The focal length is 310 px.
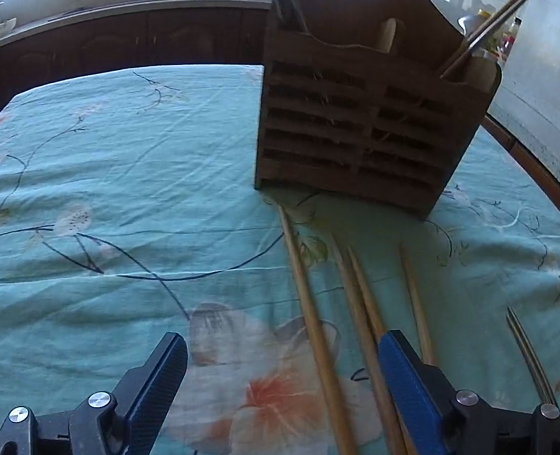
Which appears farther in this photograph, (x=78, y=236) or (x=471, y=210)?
(x=471, y=210)

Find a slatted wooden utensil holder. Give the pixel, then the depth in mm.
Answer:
(371, 119), 206 mm

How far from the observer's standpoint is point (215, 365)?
0.496 feet

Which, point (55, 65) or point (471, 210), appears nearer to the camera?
point (471, 210)

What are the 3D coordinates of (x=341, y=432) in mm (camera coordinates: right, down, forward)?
(31, 102, 133)

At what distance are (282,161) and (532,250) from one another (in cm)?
28.2

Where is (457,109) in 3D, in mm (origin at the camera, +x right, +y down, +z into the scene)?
(123, -85, 186)

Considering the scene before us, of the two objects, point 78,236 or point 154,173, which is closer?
point 78,236

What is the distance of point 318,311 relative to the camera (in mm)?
183

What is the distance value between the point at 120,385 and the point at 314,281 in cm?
14.1

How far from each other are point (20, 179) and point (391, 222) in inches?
13.59

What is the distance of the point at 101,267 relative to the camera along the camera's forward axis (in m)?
0.180

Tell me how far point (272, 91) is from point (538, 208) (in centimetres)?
39.6

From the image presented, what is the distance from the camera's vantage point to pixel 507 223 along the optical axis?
286 mm

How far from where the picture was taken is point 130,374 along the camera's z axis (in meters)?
0.081

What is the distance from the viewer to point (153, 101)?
35.0 cm

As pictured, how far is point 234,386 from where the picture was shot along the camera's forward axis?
145 millimetres

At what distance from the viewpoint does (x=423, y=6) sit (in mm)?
186
